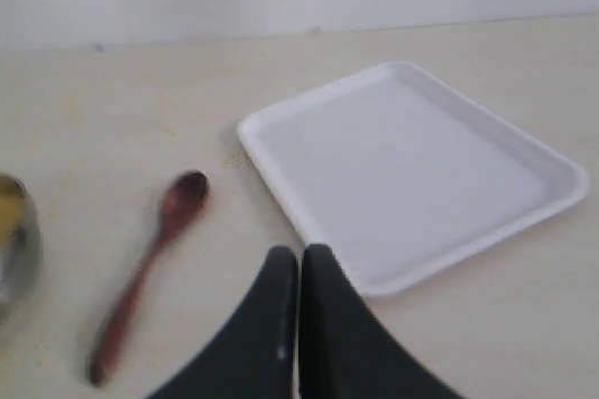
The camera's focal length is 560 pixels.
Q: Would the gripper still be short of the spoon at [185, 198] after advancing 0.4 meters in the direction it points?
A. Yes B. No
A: B
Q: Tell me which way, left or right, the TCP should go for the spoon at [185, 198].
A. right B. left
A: B
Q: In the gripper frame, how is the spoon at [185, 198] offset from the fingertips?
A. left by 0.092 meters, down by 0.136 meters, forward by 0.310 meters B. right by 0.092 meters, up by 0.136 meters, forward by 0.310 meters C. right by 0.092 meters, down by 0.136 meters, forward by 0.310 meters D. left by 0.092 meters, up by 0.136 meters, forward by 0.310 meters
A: A
